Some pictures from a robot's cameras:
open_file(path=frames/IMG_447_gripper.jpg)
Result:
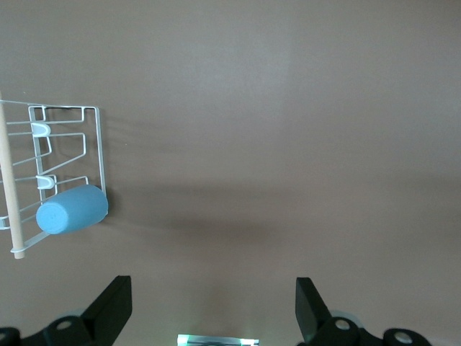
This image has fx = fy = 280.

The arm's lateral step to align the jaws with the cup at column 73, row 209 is 254 mm left.
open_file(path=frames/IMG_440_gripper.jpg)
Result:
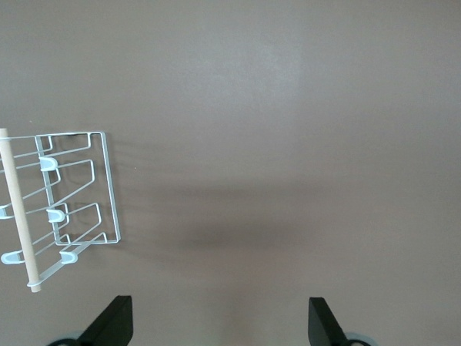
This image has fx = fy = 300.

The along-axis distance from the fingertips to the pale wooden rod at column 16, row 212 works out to 264 mm.
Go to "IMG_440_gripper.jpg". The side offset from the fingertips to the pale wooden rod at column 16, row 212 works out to 315 mm left.
